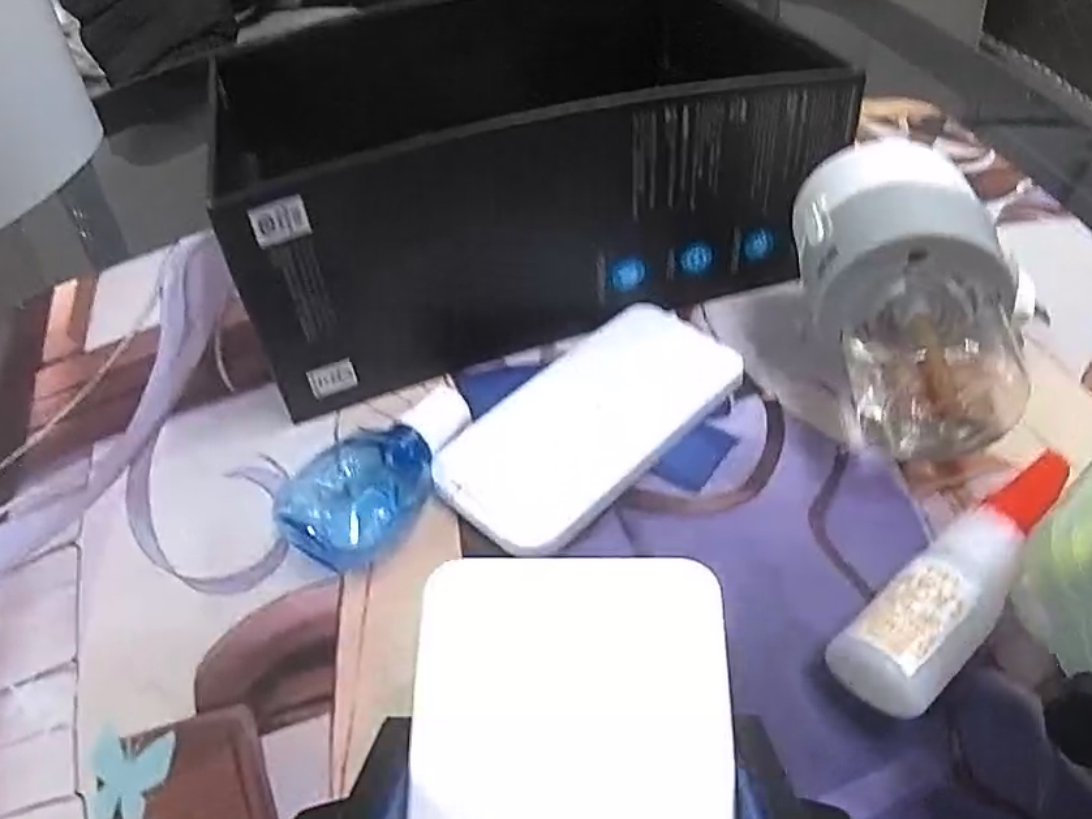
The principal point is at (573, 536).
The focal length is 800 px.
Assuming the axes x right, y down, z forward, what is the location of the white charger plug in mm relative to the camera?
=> (0, 29, 107)
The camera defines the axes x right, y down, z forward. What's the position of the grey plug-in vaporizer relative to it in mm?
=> (83, -57, 174)
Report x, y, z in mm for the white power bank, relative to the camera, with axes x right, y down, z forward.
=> (5, -25, 196)
